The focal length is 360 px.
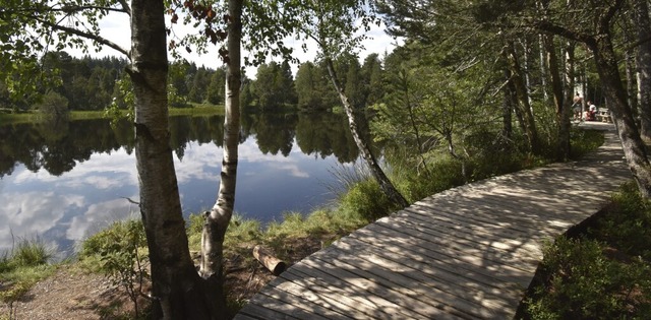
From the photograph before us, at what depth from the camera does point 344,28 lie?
22.9 ft

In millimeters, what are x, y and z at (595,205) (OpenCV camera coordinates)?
(3941, 668, 5184)

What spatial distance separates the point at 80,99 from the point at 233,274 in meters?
72.9

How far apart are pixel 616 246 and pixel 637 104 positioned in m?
9.31

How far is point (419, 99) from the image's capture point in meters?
8.05

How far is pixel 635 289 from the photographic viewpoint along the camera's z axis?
354 centimetres

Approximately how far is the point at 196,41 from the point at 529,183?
6478 millimetres

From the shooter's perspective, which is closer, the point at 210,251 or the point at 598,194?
the point at 210,251

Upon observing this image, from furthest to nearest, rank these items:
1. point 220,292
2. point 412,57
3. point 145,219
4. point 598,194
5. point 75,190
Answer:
point 75,190
point 412,57
point 598,194
point 220,292
point 145,219

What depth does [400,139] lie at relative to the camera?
921cm

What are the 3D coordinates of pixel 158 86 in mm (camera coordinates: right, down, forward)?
(-1322, -579, 2807)

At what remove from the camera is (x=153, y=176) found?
9.27 ft

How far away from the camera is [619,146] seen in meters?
10.0

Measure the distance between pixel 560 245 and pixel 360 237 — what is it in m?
2.16

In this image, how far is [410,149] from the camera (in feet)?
35.5

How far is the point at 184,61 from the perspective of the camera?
5.64 metres

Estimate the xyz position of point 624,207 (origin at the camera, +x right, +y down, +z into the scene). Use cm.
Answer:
(415, 66, 493)

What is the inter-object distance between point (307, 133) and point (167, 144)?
32500mm

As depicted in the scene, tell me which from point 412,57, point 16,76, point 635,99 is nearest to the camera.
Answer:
point 16,76

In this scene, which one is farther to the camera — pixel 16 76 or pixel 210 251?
pixel 16 76

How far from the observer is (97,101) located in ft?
205

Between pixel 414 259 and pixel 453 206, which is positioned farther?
pixel 453 206

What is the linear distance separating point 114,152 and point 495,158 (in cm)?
2643
